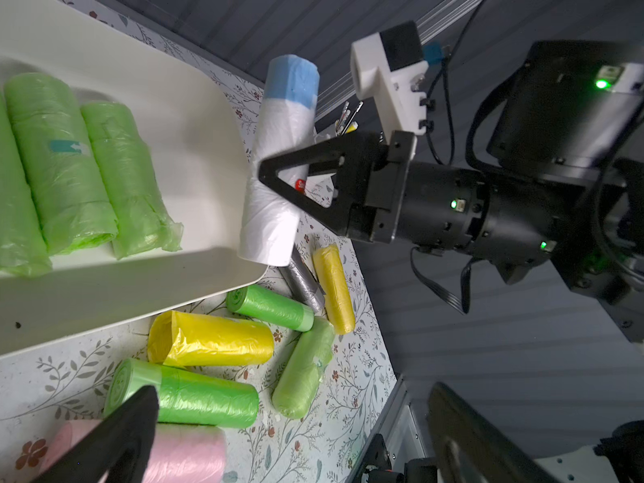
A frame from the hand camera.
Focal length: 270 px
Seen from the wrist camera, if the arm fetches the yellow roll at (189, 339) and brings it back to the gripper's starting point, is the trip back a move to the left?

No

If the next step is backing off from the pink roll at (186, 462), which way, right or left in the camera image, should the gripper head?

Right

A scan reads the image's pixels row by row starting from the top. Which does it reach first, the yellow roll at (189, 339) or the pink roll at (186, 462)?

The yellow roll

